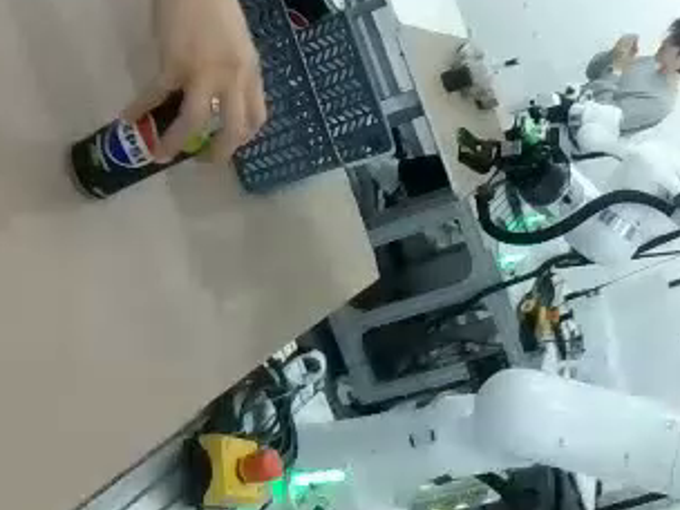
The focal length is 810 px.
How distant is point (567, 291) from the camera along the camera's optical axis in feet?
9.922

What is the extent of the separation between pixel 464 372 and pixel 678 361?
2.429ft

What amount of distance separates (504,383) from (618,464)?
0.537 ft

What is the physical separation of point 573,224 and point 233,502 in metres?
0.599

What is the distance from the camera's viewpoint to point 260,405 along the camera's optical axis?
107.0 centimetres

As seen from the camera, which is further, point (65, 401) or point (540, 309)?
point (540, 309)

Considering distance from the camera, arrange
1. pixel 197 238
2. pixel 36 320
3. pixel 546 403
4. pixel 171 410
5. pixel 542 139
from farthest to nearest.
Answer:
pixel 542 139, pixel 546 403, pixel 197 238, pixel 171 410, pixel 36 320

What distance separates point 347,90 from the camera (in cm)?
104.8

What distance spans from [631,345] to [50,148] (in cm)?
238.8

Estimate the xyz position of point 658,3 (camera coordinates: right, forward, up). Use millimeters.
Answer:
(1581, 3734, 1283)

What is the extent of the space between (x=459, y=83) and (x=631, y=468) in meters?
2.115

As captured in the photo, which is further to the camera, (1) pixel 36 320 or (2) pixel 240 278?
(2) pixel 240 278

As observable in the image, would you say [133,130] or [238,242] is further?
[238,242]

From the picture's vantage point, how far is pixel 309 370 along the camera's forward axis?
1.198m

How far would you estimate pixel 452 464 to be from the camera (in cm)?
97.7

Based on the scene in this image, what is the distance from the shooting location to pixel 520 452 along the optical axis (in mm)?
908

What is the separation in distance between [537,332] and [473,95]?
886 mm

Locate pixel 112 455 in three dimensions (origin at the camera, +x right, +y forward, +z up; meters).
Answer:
(-0.180, 0.609, -0.155)

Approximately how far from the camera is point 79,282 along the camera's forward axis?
636 millimetres

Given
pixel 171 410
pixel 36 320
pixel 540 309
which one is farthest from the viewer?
pixel 540 309

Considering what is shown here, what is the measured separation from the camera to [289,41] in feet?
2.878

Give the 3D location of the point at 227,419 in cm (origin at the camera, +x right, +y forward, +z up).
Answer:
(-13.7, 95.5, -19.6)

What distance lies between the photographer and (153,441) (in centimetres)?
66.0
